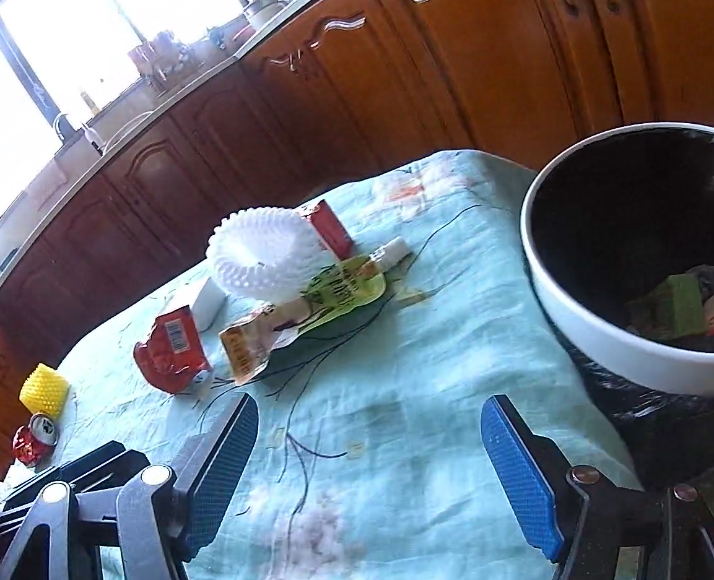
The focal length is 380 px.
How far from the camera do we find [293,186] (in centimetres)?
161.4

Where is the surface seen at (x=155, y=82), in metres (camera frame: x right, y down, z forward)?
(-0.949, -0.978, 1.419)

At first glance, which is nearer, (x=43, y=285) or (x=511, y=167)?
(x=511, y=167)

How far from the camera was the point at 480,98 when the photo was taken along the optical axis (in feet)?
2.300

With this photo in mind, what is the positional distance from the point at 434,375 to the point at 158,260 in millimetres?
1496

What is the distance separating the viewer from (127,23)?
1.413 metres

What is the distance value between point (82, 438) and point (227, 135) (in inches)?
52.36

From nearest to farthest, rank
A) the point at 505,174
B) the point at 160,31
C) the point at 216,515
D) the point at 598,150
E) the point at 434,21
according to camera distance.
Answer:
the point at 216,515 → the point at 598,150 → the point at 505,174 → the point at 434,21 → the point at 160,31

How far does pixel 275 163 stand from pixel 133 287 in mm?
794

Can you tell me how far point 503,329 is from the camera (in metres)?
0.178

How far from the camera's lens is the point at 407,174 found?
1.173 ft

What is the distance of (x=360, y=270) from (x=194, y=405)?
0.562 feet

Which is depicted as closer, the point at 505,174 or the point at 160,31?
the point at 505,174

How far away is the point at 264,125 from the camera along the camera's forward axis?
4.764 feet

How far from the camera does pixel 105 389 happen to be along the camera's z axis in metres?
0.401

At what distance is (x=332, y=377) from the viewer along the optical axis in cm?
22.3

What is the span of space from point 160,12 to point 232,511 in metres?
2.350

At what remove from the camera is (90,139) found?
138.5 centimetres

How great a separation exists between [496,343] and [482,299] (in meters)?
0.032

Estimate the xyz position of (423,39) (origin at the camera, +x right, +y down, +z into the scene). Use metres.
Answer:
(0.138, -0.529, 0.671)

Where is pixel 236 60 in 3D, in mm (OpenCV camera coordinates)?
(-489, -927, 1288)

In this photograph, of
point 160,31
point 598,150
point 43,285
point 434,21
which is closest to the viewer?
point 598,150

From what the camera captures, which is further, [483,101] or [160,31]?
[160,31]
